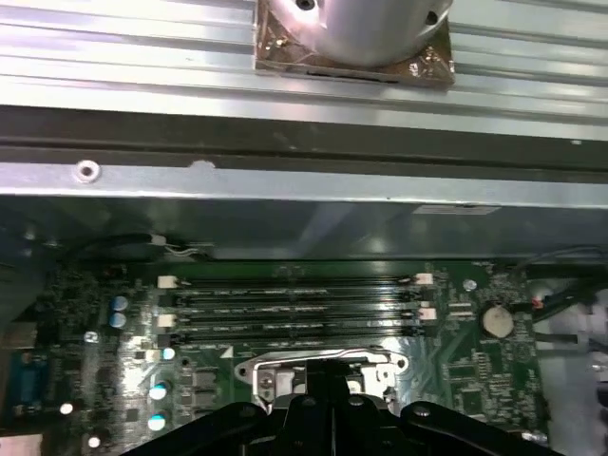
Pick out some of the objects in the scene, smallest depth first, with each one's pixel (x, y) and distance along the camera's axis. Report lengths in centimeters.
1. black cable: [109, 242], 16.2 cm
2. green motherboard: [145, 351], 20.6 cm
3. black memory slot: [302, 336], 22.1 cm
4. silver metal cylinder: [354, 32], 25.9 cm
5. black cable: [597, 346], 26.1 cm
6. black cable: [584, 291], 26.3 cm
7. black cable: [564, 338], 26.5 cm

